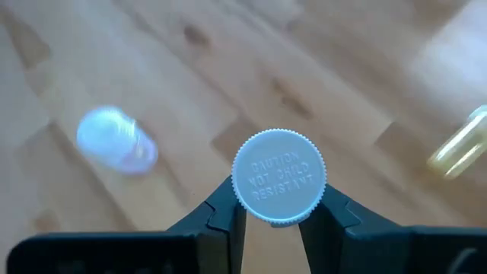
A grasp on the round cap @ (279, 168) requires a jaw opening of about 2.6 cm.
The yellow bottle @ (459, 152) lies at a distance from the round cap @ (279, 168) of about 21.7 cm.
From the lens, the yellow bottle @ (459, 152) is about 20.5 cm away.
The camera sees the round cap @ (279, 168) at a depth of 6.9 cm.
